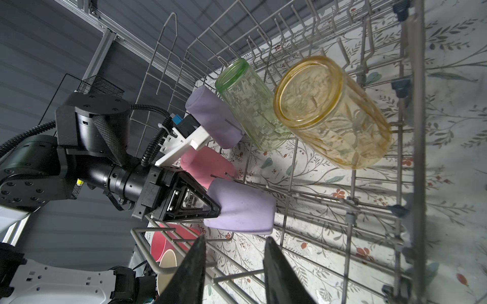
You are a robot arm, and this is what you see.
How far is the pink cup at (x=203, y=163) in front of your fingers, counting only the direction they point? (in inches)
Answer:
Approximately 8.7 inches.
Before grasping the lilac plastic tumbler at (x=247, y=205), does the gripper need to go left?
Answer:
No
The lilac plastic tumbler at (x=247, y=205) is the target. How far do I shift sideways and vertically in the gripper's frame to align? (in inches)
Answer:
Go 0.6 inches right and 3.8 inches down.
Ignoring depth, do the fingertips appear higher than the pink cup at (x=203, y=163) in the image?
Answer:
No.
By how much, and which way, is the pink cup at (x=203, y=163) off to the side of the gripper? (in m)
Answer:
About 0.065 metres left, I think.
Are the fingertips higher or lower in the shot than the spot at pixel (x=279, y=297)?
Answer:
In the shot, the fingertips appear higher than the spot at pixel (x=279, y=297).
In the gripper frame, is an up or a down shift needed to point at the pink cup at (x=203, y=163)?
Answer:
The gripper should go down.
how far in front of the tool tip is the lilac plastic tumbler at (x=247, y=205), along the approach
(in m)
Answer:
That'd be 0.132 metres.
